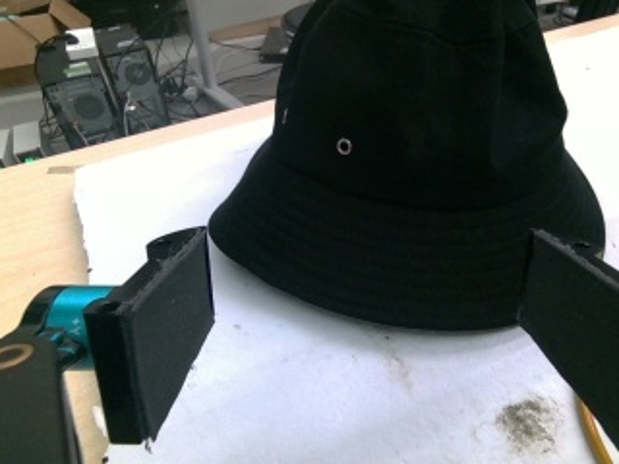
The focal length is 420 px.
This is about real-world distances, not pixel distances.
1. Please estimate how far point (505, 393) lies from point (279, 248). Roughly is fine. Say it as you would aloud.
fourteen centimetres
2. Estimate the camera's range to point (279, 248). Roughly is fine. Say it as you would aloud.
twenty-five centimetres
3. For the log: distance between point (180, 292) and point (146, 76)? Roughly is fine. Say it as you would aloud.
one hundred sixty centimetres
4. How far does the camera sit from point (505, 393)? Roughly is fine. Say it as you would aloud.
twenty-one centimetres
